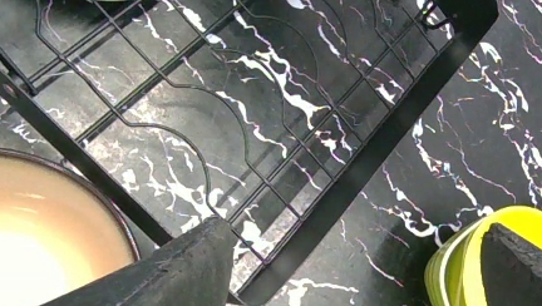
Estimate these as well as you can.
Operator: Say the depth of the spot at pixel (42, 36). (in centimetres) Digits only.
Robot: 31
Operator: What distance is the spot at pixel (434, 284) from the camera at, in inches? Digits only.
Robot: 14
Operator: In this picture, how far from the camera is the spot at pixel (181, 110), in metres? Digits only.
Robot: 0.35
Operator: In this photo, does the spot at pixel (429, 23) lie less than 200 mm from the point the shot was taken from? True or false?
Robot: False.
